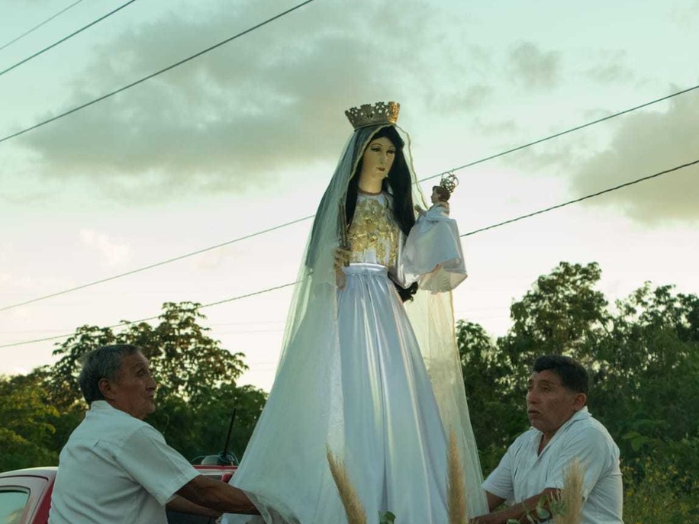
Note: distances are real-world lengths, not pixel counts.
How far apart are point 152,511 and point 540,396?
197 centimetres

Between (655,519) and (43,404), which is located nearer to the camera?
(655,519)

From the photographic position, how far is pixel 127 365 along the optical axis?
524 centimetres

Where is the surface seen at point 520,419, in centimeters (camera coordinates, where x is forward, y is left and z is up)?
(1938, -266, -246)

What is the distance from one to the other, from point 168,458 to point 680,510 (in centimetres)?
821

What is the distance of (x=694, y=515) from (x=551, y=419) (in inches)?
241

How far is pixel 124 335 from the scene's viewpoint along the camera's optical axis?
3545 centimetres

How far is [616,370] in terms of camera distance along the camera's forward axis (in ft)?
94.7

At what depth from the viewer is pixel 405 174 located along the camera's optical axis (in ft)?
19.7

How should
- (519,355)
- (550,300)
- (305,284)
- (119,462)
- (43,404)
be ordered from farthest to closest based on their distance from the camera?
(43,404) → (550,300) → (519,355) → (305,284) → (119,462)

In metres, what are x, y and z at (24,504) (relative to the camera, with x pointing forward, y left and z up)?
(5.42, 1.42, -1.06)

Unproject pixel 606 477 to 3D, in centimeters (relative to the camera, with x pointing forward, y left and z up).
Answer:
(556, -115, -96)

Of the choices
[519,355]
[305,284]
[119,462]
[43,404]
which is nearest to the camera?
[119,462]

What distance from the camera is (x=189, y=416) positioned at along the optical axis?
2484 cm

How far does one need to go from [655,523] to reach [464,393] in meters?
7.51

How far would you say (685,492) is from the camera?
13446 mm

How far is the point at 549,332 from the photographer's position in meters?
32.0

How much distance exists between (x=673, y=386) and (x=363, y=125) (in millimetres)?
19831

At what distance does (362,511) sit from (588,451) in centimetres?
210

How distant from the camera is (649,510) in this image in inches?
507

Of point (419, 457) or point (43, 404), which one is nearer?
point (419, 457)

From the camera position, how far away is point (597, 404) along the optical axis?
89.6 ft

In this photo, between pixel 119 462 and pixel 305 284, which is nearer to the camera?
pixel 119 462
